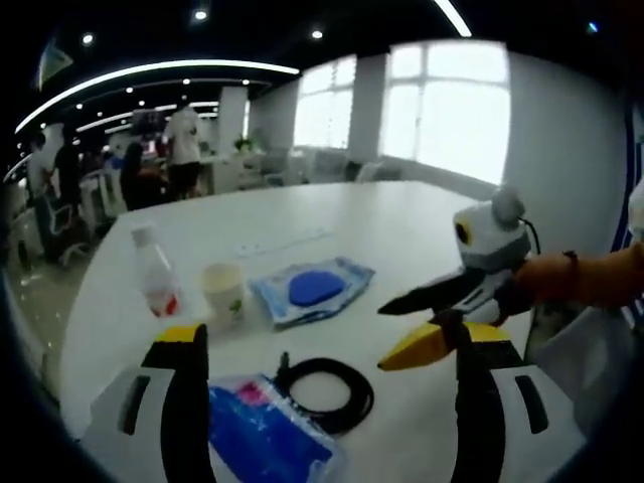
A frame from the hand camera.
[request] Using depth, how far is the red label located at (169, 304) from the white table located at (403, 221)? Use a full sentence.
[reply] Taking depth into account, the red label located at (169, 304) and the white table located at (403, 221) are 754 mm apart.
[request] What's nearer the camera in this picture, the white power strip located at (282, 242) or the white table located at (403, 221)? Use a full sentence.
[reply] In the depth comparison of the white power strip located at (282, 242) and the white table located at (403, 221), the closer one is the white power strip.
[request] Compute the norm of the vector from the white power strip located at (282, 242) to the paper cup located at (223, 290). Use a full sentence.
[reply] Between the white power strip located at (282, 242) and the paper cup located at (223, 290), the distance is 304 mm.
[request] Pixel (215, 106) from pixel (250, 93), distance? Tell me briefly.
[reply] From pixel (215, 106) to pixel (250, 93) it is 1021 mm.
